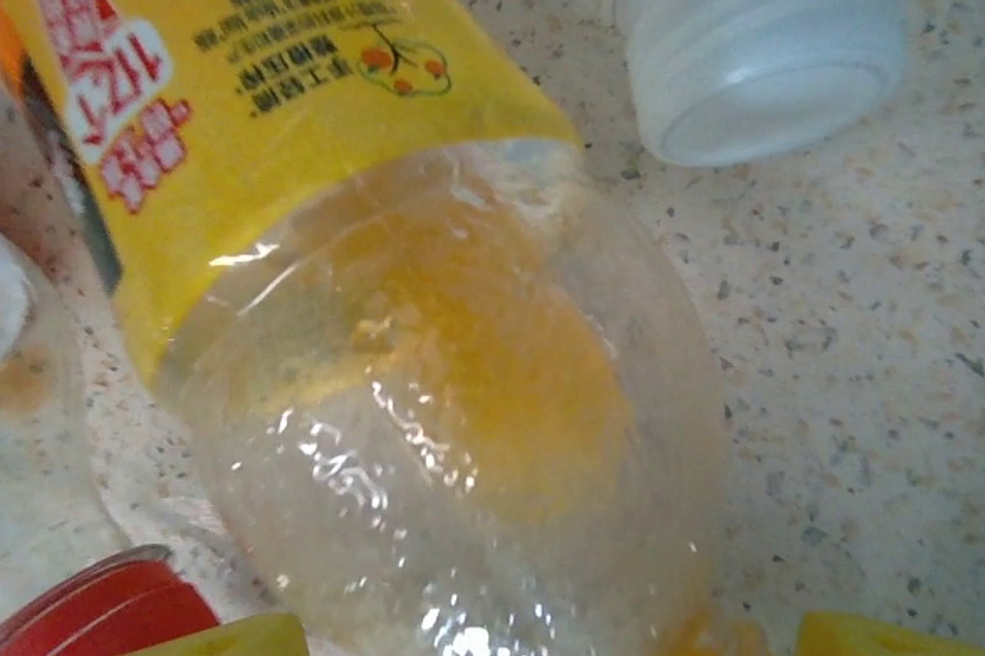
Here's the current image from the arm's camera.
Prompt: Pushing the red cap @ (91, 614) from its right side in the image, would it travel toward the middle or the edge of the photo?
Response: The edge.

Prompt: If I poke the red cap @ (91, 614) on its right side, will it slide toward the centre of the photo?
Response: No.

